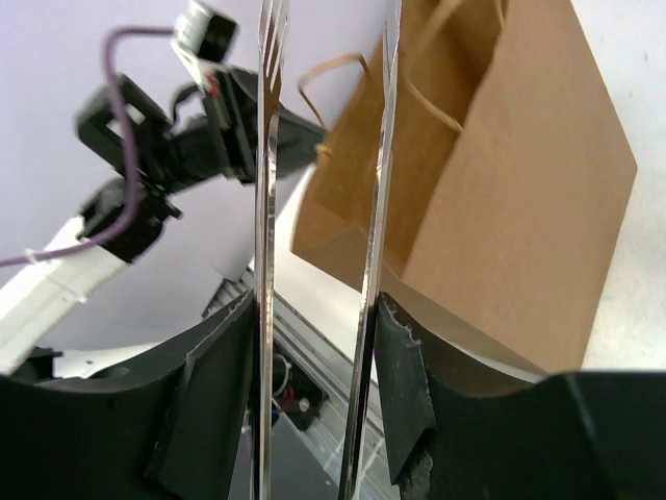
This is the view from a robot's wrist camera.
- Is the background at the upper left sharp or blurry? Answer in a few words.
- Somewhat blurry
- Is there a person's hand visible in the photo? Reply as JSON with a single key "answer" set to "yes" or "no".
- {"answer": "no"}
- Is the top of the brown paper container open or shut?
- The top of the brown paper container is open.
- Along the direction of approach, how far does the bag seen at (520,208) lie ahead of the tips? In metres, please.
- The bag seen at (520,208) is 0.118 metres ahead.
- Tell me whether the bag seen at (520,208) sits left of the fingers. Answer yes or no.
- no
